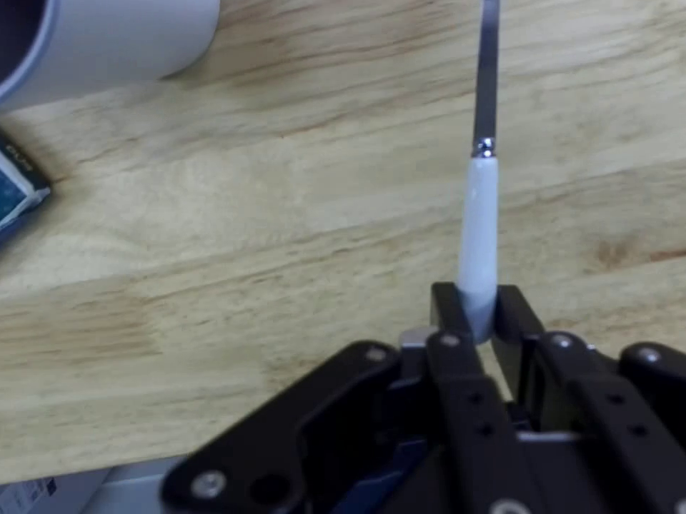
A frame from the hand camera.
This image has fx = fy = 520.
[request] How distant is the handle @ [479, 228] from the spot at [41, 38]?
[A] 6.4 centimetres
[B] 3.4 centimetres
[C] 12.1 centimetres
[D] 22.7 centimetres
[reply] C
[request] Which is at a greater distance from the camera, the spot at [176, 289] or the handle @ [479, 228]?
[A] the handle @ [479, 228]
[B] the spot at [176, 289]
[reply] B
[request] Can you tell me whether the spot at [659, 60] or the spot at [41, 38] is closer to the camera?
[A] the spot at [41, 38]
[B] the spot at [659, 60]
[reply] A
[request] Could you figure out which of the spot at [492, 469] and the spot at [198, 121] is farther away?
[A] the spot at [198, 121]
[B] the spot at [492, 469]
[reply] A
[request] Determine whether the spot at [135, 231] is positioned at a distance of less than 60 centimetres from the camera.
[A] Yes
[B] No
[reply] A
